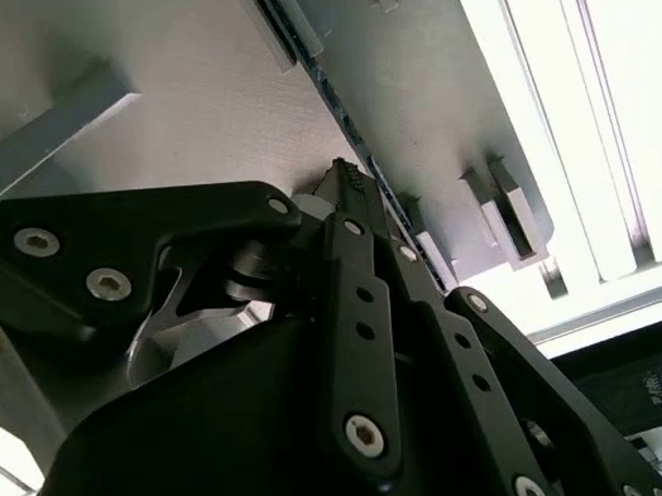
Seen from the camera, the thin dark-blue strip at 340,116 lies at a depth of 16.4 cm.
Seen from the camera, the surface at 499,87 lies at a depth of 18.5 cm.
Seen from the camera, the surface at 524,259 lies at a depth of 19.3 cm.
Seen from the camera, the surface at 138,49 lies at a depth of 17.2 cm.
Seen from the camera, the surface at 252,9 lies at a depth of 14.4 cm.
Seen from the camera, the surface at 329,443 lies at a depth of 6.3 cm.
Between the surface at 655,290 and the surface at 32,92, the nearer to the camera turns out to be the surface at 32,92.
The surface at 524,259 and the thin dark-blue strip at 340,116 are 9.0 cm apart.
